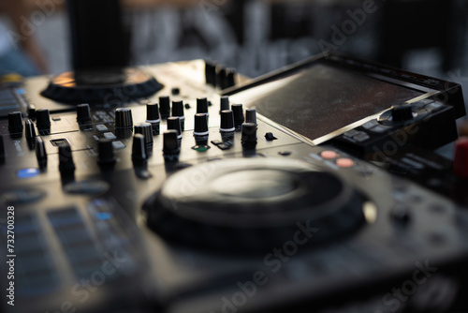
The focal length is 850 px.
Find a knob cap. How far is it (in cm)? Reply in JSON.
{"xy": [65, 160], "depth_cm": 61.7}
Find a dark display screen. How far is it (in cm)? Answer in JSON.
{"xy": [323, 98], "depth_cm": 75.4}
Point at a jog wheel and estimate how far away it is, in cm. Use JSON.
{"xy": [253, 205], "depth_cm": 51.0}
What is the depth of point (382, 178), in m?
0.58
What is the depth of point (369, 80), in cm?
76.1
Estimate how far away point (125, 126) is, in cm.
73.1
